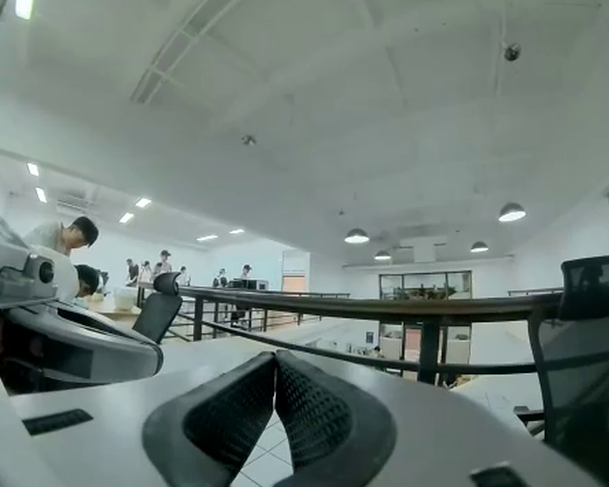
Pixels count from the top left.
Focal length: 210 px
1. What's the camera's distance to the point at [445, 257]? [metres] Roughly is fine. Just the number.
5.7
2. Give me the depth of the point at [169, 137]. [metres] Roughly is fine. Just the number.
2.5
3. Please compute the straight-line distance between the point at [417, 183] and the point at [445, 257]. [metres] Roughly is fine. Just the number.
2.8
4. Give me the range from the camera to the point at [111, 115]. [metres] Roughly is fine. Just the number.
1.8
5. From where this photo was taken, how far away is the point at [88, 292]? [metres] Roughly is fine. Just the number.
0.7
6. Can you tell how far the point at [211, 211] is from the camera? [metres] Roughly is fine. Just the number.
3.3
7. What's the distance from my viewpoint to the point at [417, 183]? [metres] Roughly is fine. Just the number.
4.3
